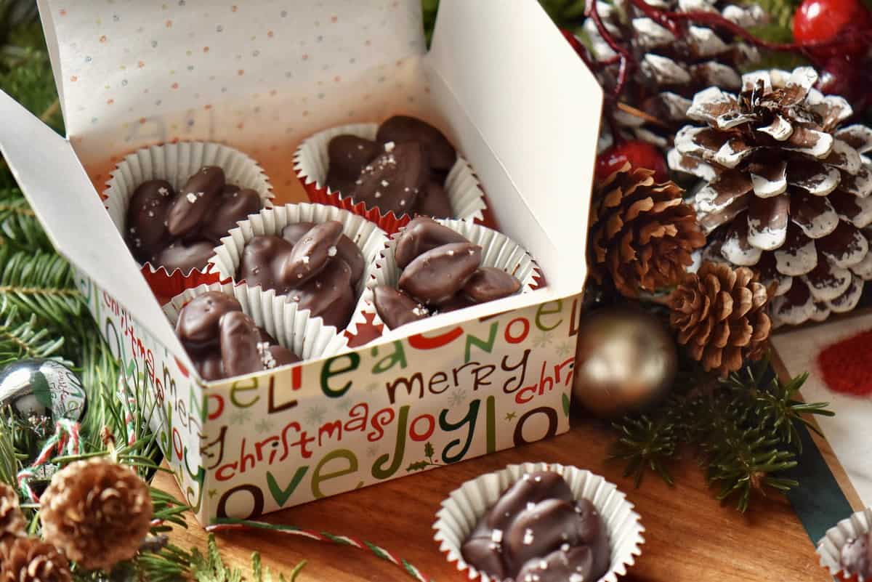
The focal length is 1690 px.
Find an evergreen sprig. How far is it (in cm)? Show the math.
Location: (722, 431)
Edges: (614, 443), (832, 414)
Span in the image = sqrt((832 - 614)**2 + (443 - 414)**2) = 220 px
Real span ~ 6.7 cm
Distance = focal length * real span / span in the image = 1690 * 6.7 / 220 = 51.5 cm
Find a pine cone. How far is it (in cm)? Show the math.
Location: (642, 232)
Edges: (628, 163), (650, 290)
Span in the image = sqrt((650 - 628)**2 + (290 - 163)**2) = 129 px
Real span ~ 3.9 cm
Distance = focal length * real span / span in the image = 1690 * 3.9 / 129 = 51.1 cm
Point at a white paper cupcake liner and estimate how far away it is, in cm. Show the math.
Location: (388, 222)
Edges: (293, 161), (485, 205)
Span in the image = sqrt((485 - 293)**2 + (205 - 161)**2) = 197 px
Real span ~ 6.7 cm
Distance = focal length * real span / span in the image = 1690 * 6.7 / 197 = 57.5 cm
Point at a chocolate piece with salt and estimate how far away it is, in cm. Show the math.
Location: (527, 495)
Edges: (487, 516), (562, 477)
Span in the image = sqrt((562 - 487)**2 + (516 - 477)**2) = 85 px
Real span ~ 2.4 cm
Distance = focal length * real span / span in the image = 1690 * 2.4 / 85 = 47.7 cm
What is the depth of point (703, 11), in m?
0.564
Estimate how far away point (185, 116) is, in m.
0.565
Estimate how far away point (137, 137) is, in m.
0.562
